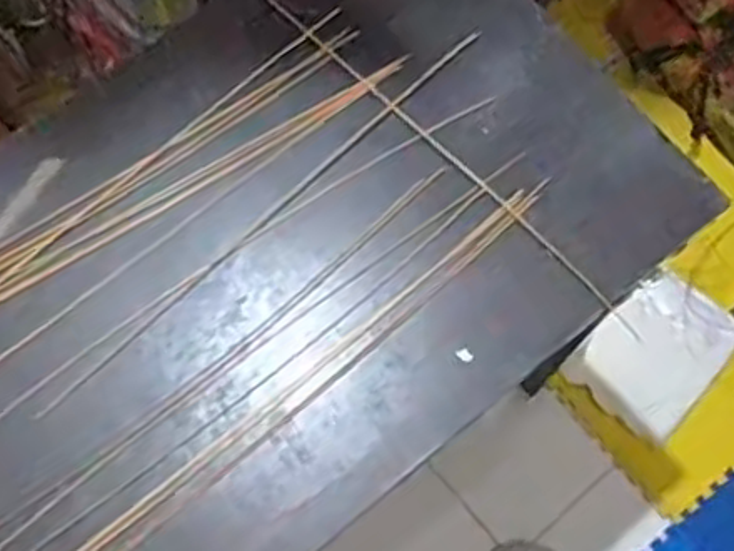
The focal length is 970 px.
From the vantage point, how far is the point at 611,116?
0.765 meters

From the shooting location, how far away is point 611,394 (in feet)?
4.740

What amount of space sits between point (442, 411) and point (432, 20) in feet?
1.030

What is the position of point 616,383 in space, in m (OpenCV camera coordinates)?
(0.377, 0.163, 1.461)

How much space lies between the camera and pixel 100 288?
2.363 ft

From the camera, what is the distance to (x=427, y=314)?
728 millimetres

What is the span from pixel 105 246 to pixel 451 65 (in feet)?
1.000

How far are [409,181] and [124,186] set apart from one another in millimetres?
223

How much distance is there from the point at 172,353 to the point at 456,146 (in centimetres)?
27.0

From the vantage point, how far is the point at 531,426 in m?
1.446

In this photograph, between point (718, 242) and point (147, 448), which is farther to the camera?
point (718, 242)

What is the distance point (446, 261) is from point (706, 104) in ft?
3.126

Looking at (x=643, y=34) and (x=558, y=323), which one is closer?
(x=558, y=323)

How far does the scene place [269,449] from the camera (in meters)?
0.702

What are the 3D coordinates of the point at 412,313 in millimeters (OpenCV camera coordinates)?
(34, 28, 727)

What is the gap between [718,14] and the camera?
4.380 feet

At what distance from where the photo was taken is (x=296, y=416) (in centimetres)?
70.5

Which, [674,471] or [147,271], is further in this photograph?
[674,471]

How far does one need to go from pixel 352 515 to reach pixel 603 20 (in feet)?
3.881

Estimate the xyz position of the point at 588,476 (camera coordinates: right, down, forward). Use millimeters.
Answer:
(327, 297, 1431)

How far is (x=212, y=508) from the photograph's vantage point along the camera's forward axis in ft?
2.284
